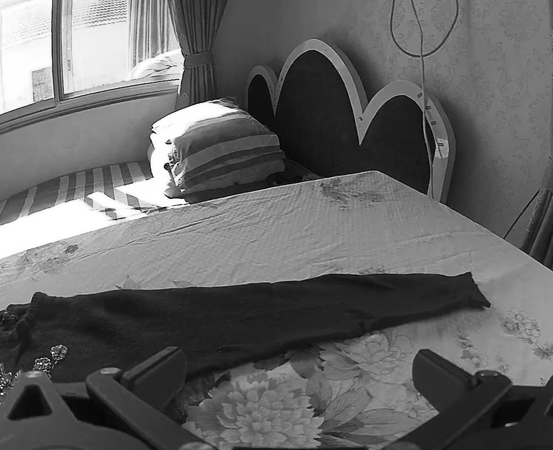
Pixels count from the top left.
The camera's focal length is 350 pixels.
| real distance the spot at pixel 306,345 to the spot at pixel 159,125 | 1.59 m. |
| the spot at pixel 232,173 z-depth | 1.41 m. |
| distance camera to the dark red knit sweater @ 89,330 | 0.36 m. |
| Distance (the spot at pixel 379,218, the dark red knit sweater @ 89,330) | 0.51 m. |
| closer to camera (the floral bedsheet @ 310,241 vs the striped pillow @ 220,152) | The floral bedsheet. |
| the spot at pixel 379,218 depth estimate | 0.63 m. |
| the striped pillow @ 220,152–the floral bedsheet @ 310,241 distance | 0.92 m. |
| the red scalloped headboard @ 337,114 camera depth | 1.33 m. |
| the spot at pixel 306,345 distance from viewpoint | 0.35 m. |
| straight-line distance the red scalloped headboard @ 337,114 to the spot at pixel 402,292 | 1.05 m. |
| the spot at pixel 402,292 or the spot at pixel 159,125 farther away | The spot at pixel 159,125. |
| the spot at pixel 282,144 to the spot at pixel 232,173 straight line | 0.46 m. |
